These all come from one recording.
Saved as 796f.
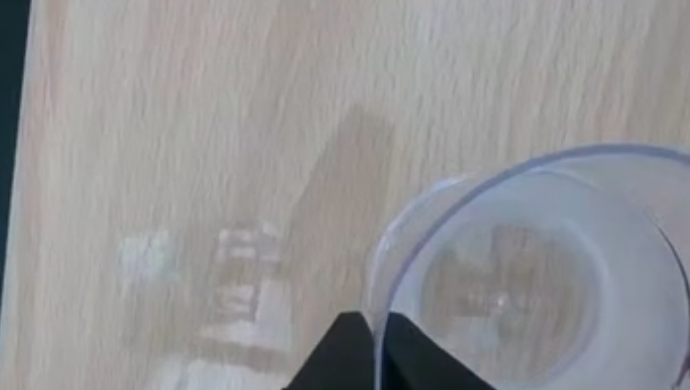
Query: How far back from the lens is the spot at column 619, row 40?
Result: 17.1 centimetres
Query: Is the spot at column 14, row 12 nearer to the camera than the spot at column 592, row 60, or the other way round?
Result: the spot at column 592, row 60
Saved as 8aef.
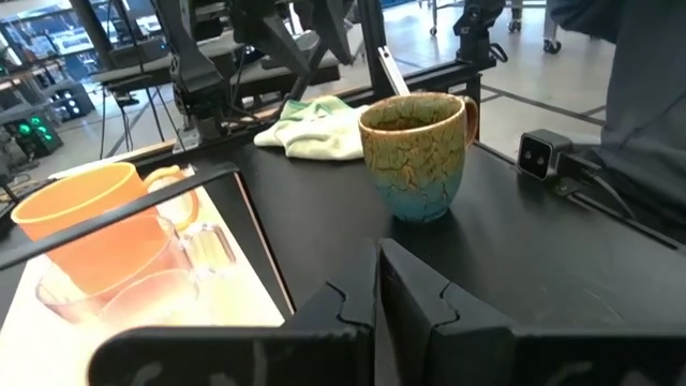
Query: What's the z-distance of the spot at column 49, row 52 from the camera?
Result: 420.7 centimetres
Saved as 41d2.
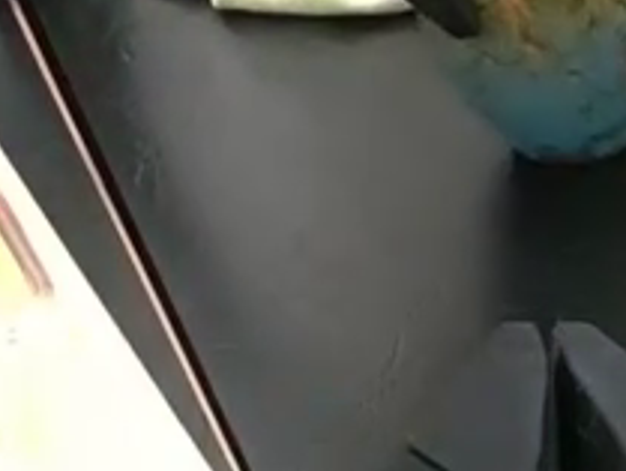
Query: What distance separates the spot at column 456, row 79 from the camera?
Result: 34.6 centimetres
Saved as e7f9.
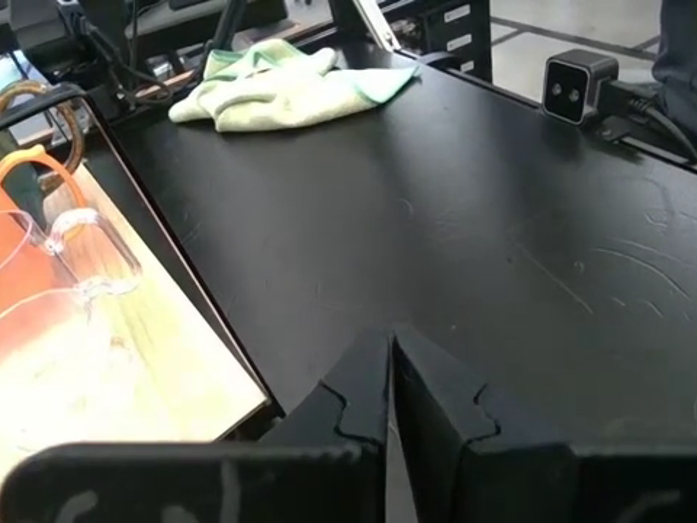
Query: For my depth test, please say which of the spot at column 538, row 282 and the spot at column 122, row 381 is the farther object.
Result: the spot at column 538, row 282
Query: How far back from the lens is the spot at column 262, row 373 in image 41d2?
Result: 31.8 centimetres
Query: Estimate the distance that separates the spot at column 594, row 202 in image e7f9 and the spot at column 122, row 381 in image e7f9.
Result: 29.4 centimetres
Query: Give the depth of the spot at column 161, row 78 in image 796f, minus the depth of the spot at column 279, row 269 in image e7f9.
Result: -15.4 centimetres
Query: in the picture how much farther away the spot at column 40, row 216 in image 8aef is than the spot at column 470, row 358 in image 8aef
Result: 21.7 centimetres
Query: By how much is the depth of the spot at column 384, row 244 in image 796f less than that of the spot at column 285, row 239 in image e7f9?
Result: 18.0 centimetres
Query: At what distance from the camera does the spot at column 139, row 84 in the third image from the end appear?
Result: 103.0 centimetres
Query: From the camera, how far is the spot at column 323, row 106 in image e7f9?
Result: 48.7 centimetres
